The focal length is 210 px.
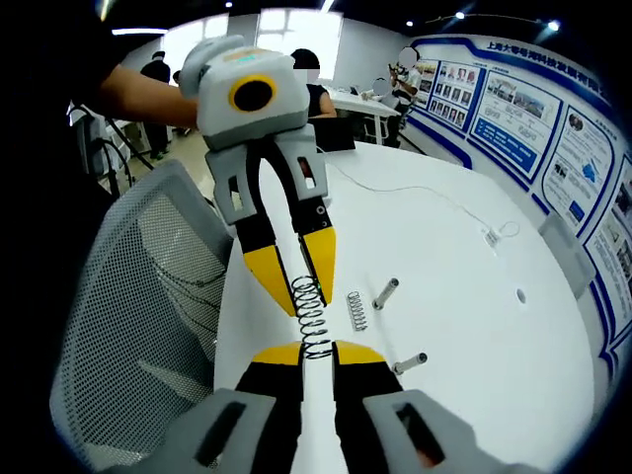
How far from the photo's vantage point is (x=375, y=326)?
246 mm

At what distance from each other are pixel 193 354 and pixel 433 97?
4.11m

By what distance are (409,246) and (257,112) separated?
333mm

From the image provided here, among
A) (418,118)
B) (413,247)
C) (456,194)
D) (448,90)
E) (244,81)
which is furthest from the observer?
(418,118)

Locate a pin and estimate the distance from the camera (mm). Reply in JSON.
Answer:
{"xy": [385, 292], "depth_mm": 239}

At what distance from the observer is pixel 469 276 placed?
1.062ft

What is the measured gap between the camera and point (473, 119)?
1.81 meters

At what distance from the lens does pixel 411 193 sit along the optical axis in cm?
49.9

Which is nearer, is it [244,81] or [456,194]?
[244,81]

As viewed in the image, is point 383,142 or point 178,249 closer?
point 178,249

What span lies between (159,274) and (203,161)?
8.213 feet

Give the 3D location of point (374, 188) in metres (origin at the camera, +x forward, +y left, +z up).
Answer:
(0.483, -0.134, 0.138)

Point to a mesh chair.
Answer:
(147, 326)

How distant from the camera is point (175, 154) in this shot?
7.429ft

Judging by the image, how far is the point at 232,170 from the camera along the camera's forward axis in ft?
0.43

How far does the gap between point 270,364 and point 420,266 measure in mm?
317

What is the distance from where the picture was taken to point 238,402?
0.156ft

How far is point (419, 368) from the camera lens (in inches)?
8.13

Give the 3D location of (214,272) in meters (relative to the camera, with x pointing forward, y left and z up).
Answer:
(0.304, 0.169, -0.044)
